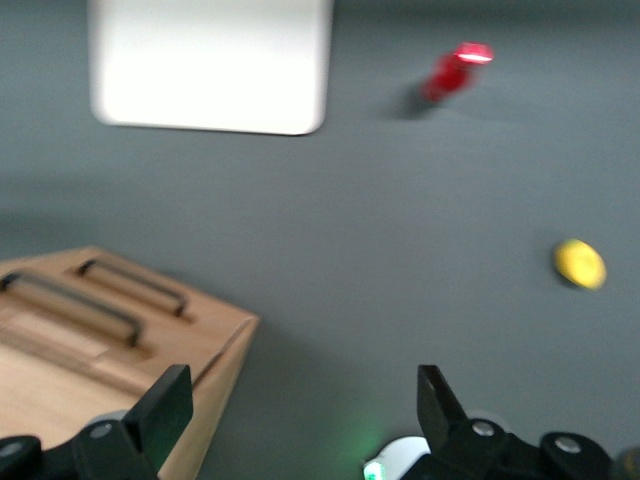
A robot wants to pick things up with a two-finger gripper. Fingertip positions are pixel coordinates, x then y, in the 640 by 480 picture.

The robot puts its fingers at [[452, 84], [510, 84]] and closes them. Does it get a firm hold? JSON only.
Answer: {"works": false, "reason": "misses"}

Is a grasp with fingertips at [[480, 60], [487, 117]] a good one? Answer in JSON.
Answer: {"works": false, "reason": "finger_hits_object"}

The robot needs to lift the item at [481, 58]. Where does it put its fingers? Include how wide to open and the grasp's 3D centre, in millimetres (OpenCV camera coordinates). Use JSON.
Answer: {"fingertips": [[448, 48], [477, 80]], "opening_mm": 55, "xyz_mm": [177, -225, 490]}

